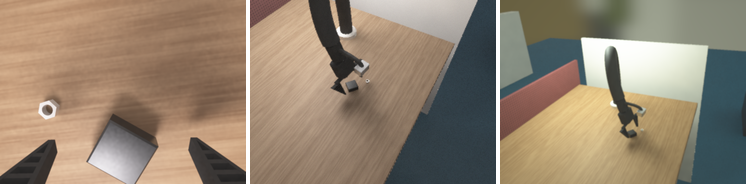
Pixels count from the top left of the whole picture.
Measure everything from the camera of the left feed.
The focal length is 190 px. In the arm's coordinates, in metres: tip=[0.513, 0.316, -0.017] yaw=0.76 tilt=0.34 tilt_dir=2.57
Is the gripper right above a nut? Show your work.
Nut: pixel (44, 111)
Where the gripper would land: (123, 143)
Gap right in the image ≈ -0.062 m
Gap up in the image ≈ 0.018 m
Image right, in the arm's axes = (cos(yaw), sin(yaw)) = (cos(0.76), sin(0.76)) = (0.725, 0.689)
Image up, in the arm's axes = (-sin(yaw), cos(yaw)) = (-0.689, 0.725)
Move = gap right * image right + gap up * image up = -0.062 * (0.725, 0.689) + 0.018 * (-0.689, 0.725) = (-0.057, -0.030) m
New position = tip + move = (0.513, 0.316) + (-0.057, -0.030) = (0.456, 0.286) m
Length of the move = sqrt((-0.057)^2 + (-0.030)^2) = 0.064 m
Lined up (within 0.02 m)? 0.064 >= 0.02, so no
